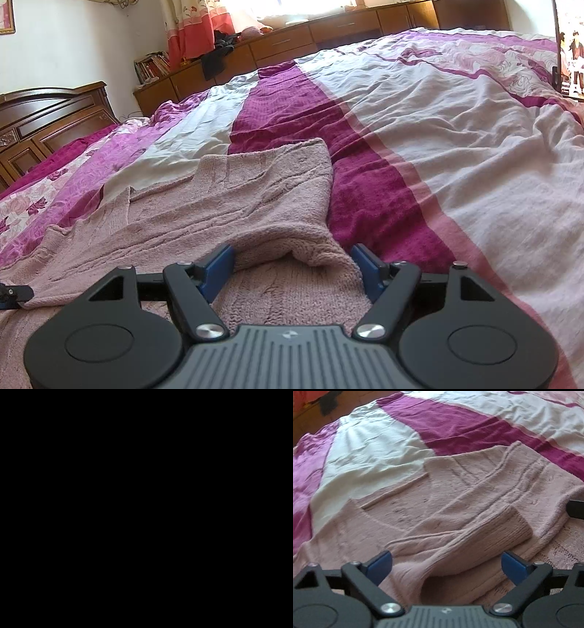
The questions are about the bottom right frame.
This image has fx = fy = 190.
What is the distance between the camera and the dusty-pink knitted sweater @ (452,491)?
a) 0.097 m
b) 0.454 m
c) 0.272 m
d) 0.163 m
c)
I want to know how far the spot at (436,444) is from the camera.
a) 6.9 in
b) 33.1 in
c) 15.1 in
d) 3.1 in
c)
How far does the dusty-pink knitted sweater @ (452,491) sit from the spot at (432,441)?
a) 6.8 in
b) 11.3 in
a)
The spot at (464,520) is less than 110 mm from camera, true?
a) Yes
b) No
b)
